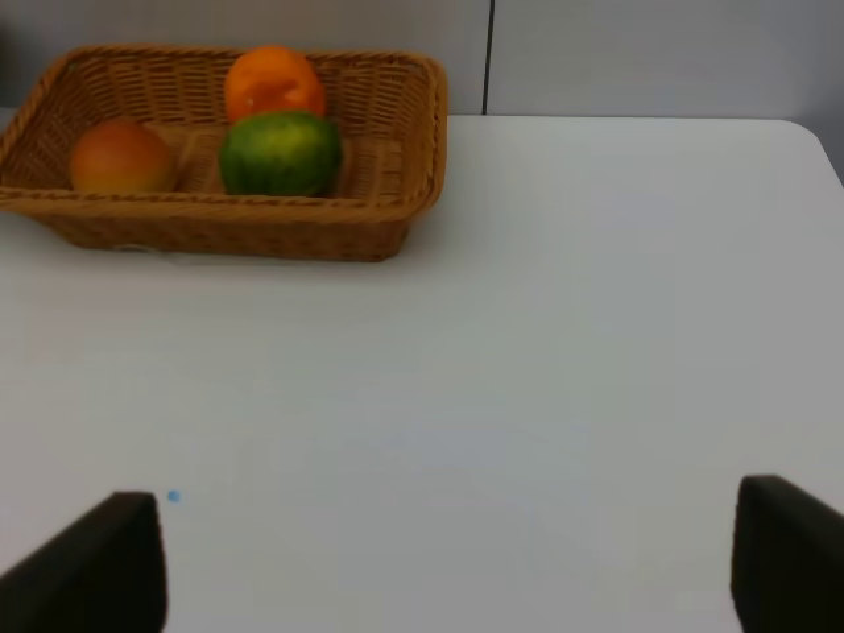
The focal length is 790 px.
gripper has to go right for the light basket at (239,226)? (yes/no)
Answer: no
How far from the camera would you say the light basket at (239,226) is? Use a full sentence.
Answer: Relative to the camera, the light basket at (239,226) sits at a depth of 50.4cm.
